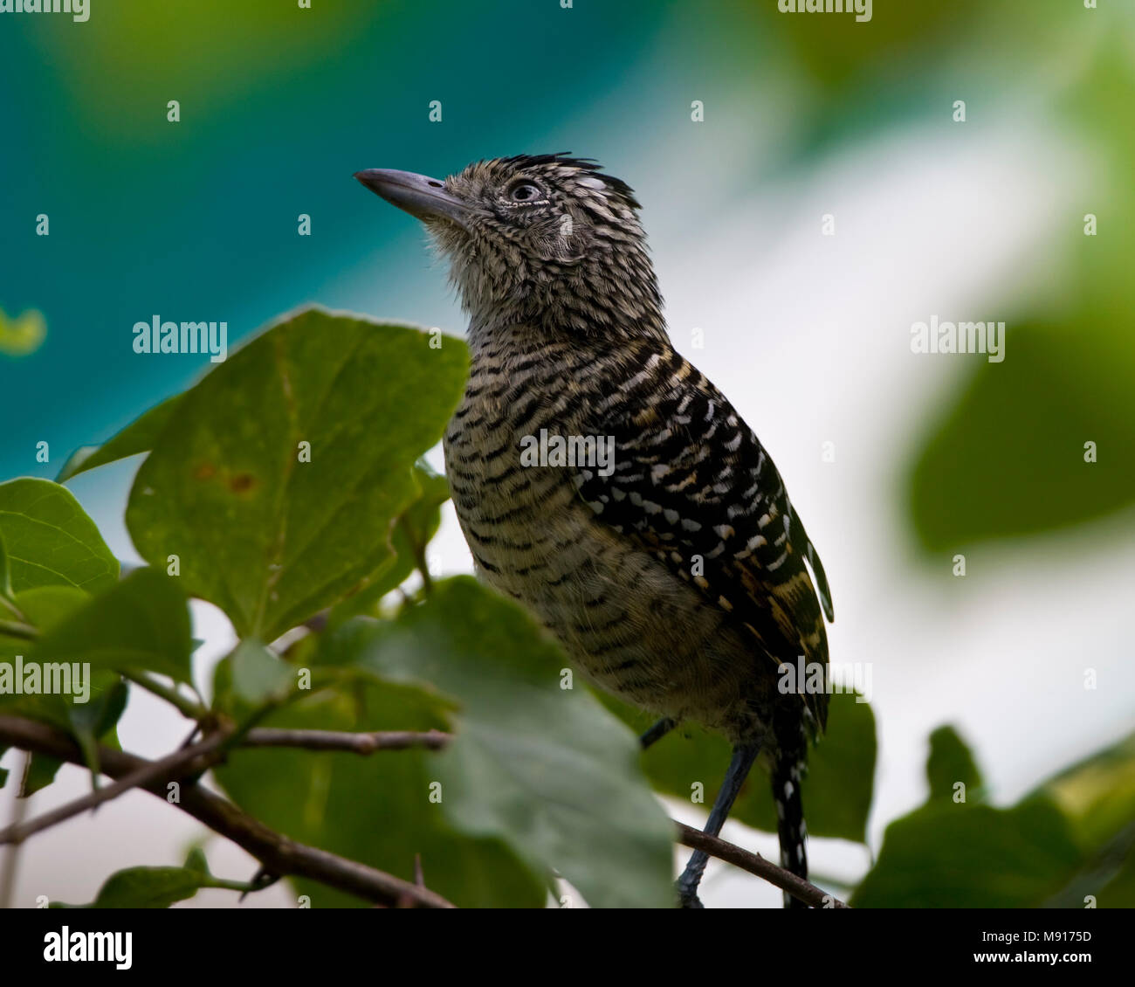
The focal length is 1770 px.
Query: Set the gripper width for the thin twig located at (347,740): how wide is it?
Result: 0.003 m.
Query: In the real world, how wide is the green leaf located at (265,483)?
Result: 0.053 m.
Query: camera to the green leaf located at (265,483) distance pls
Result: 0.271 m.
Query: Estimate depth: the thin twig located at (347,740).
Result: 0.258 m.
